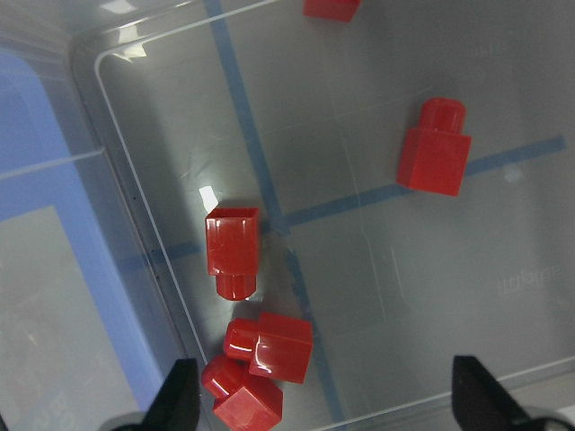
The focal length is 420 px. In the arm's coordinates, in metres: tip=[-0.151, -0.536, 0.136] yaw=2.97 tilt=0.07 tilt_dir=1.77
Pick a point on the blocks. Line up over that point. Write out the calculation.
Blocks: at (233, 247)
Going straight down, the gripper lands at: (304, 264)
Offset right in the image ≈ -0.044 m
Offset up in the image ≈ 0.024 m
Image right, in the arm's axes = (cos(yaw), sin(yaw)) = (cos(2.97), sin(2.97)) = (-0.985, 0.171)
Image up, in the arm's axes = (-sin(yaw), cos(yaw)) = (-0.171, -0.985)
Move = offset right · image right + offset up · image up = -0.044 · (-0.985, 0.171) + 0.024 · (-0.171, -0.985) = (0.039, -0.031) m
Target = tip + move = (-0.151, -0.536) + (0.039, -0.031) = (-0.112, -0.567) m
Distance to move = √(0.039² + (-0.031)²) = 0.050 m
Lined up before moving (within 0.02 m)? 0.050 ≥ 0.02, so no
